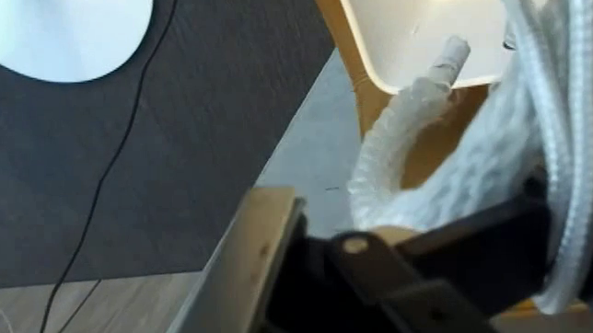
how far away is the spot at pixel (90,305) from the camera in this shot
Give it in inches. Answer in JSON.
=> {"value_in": 78.3}
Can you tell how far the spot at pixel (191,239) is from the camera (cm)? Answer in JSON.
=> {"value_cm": 191.4}
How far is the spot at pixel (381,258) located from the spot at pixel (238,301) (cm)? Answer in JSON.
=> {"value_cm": 2.6}
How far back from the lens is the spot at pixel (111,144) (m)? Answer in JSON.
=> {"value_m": 1.826}
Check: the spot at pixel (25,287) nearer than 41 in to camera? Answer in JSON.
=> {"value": false}
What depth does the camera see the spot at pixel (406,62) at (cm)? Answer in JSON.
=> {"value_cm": 54.0}
